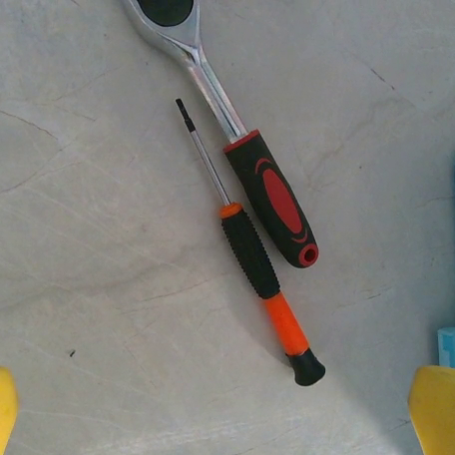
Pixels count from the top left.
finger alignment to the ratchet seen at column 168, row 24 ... Left 1.7 cm and up 8.2 cm.
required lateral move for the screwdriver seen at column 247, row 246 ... Right.
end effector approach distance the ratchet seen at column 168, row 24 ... 11.0 cm.
